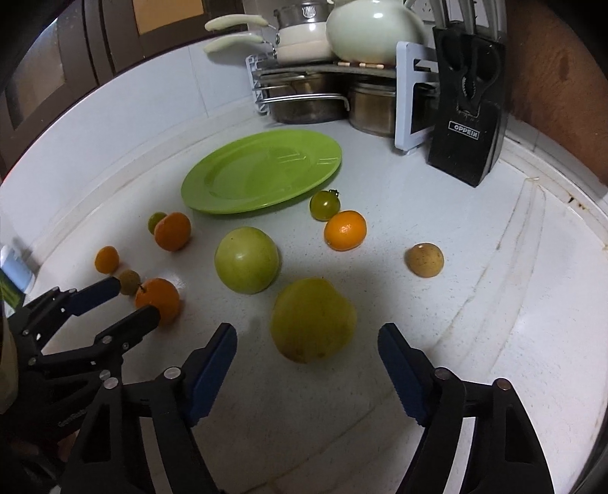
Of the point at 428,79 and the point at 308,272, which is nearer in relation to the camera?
the point at 308,272

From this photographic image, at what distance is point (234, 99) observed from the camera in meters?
0.449

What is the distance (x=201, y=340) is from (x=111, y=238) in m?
0.267

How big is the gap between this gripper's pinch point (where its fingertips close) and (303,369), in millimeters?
34

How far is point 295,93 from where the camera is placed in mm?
355

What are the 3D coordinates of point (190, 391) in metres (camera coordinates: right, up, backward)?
(-0.039, -0.043, -0.061)

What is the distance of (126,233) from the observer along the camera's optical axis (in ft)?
0.866

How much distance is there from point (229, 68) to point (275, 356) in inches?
23.06

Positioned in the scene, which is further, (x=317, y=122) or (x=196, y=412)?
(x=317, y=122)

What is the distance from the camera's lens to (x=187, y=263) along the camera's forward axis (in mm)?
209

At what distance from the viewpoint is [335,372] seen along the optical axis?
0.134m

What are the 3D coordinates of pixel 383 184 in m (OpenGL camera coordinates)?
(0.087, 0.088, -0.252)

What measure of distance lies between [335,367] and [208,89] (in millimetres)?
578

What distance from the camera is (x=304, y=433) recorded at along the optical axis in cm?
11.1

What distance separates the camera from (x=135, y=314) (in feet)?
0.378

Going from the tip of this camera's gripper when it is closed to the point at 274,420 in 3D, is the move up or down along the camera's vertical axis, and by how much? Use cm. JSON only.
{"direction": "down", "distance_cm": 6.0}

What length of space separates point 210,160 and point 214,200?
121mm

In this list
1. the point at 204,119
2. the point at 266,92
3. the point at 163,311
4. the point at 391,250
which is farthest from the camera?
the point at 204,119

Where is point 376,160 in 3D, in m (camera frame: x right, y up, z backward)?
(0.094, 0.138, -0.291)

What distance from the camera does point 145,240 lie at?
0.800 ft

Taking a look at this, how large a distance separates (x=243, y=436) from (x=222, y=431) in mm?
15

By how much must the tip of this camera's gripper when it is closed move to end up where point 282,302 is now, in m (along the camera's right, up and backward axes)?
(-0.015, 0.014, 0.005)

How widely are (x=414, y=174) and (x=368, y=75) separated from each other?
19.8 cm

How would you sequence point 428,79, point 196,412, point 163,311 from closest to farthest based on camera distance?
point 196,412 < point 163,311 < point 428,79

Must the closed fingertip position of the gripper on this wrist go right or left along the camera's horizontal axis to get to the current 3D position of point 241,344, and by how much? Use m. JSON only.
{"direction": "left", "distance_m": 0.048}

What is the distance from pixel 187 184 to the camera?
0.278 metres

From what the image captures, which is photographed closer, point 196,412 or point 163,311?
point 196,412
